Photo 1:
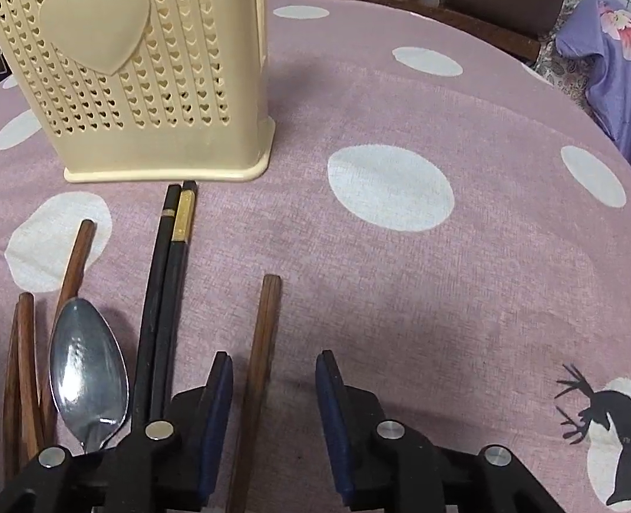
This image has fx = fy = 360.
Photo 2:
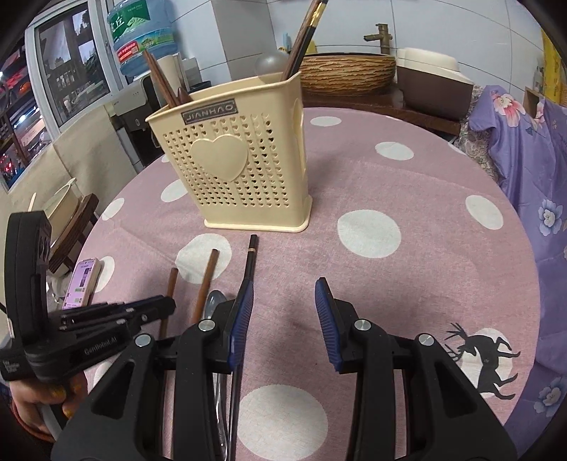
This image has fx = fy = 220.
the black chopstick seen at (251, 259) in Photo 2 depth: 0.22 metres
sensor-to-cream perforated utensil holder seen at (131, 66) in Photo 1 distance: 0.13 metres
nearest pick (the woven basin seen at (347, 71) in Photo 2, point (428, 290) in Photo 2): Point (428, 290) in Photo 2
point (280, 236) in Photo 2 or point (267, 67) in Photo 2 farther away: Point (280, 236) in Photo 2
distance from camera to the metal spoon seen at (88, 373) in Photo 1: 0.11 metres
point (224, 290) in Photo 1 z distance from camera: 0.15 metres
